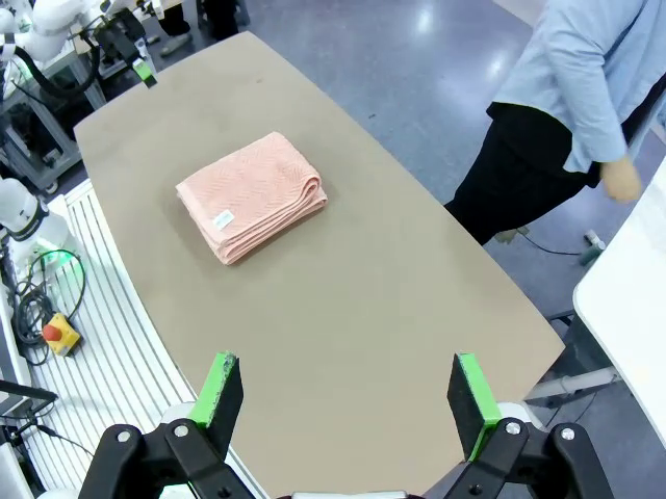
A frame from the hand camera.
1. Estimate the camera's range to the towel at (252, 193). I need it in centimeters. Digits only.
69.1
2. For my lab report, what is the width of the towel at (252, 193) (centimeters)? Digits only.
24.0
